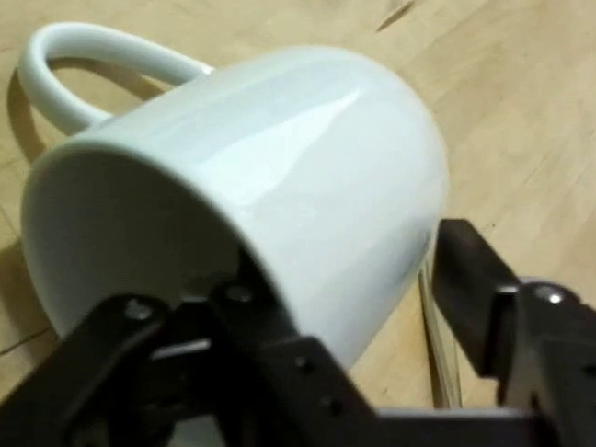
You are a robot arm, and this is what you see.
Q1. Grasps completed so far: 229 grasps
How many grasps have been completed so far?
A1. So far, 229 grasps have been completed.

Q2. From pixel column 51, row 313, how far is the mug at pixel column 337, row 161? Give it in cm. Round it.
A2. About 8 cm

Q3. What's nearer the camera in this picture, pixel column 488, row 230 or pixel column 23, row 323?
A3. Pixel column 23, row 323

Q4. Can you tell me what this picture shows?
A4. A plain white mug lies on its side on a light wooden surface, with black gripper fingers reaching around it.

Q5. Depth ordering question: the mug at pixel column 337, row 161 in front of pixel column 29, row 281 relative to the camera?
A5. Yes

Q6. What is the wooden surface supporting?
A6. A white mug is lying on it.

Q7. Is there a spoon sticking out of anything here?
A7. No, there isn't.

